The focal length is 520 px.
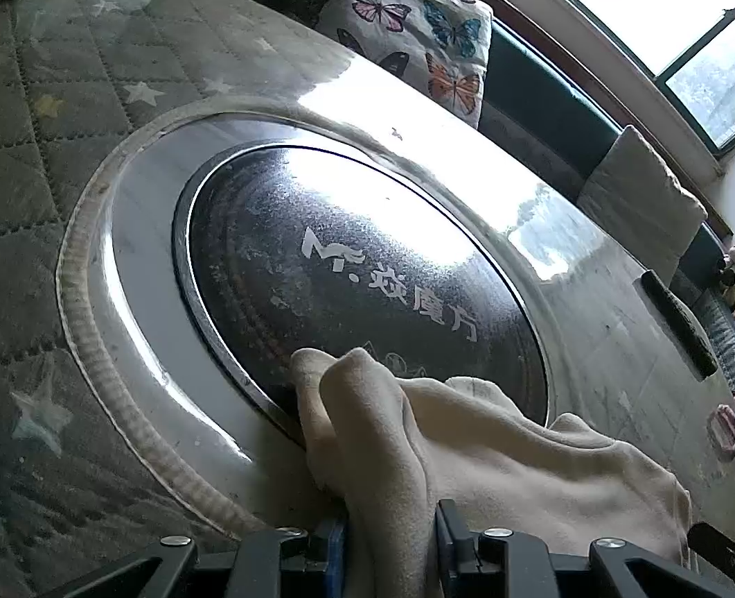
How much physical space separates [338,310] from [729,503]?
43.8 cm

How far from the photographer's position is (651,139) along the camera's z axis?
2404 millimetres

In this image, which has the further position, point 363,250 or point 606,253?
point 606,253

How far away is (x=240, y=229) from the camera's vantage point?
0.243m

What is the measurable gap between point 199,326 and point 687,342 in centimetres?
62.9

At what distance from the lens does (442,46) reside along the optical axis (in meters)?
1.443

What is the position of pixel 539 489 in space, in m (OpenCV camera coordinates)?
(0.072, 0.078, 0.196)

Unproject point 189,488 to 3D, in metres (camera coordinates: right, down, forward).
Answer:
(-0.056, 0.057, 0.145)

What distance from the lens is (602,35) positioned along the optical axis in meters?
2.204

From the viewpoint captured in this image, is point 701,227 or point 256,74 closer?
point 256,74

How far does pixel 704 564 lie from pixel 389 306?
0.302 meters

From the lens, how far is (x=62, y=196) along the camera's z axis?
0.619 ft

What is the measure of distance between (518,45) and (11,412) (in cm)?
193.7

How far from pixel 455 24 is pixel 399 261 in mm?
1468

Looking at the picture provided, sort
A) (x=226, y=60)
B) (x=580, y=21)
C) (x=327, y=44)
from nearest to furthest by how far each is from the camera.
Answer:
(x=226, y=60) < (x=327, y=44) < (x=580, y=21)

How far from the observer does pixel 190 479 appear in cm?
14.8

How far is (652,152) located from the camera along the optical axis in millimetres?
1788

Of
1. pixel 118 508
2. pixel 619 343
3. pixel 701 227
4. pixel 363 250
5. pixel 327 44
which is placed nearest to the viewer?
pixel 118 508

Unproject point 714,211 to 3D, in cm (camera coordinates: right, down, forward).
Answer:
(190.0, -57.1, 237.9)

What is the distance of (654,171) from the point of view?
5.936 feet

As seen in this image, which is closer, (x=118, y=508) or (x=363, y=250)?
(x=118, y=508)

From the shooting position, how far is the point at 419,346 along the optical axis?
0.259 meters

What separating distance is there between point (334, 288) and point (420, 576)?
0.160 metres
